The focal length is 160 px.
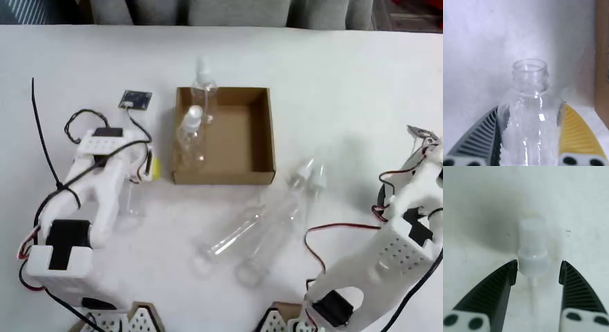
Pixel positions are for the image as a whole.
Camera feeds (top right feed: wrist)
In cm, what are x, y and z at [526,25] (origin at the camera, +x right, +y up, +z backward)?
(0.0, 4.3, -11.7)

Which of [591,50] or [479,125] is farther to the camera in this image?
[591,50]

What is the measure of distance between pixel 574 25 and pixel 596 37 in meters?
0.019

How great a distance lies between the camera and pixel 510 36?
11.9 centimetres

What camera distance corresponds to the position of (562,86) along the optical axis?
130 millimetres

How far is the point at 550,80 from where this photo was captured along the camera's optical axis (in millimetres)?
129

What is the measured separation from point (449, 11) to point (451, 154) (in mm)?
96

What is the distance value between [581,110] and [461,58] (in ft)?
0.359

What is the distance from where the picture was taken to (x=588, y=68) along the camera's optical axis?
126 millimetres

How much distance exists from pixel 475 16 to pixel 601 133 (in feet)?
0.472

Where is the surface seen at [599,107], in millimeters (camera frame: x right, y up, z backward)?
(57, -19, -121)

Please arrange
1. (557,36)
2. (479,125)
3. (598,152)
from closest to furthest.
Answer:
1. (598,152)
2. (479,125)
3. (557,36)

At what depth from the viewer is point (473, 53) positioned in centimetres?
12.2

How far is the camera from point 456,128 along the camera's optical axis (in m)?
0.140

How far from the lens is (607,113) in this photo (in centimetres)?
10.7

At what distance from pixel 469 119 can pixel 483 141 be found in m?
0.057

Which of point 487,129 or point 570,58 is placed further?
point 570,58

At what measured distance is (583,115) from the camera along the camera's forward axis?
0.137m

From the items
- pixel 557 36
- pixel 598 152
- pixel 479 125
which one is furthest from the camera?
pixel 557 36

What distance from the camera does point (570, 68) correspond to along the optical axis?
126mm

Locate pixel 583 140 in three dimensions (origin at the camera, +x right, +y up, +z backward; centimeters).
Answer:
(3.2, -3.2, -8.7)

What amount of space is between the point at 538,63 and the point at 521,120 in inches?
1.90

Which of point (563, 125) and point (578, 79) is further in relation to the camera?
point (578, 79)
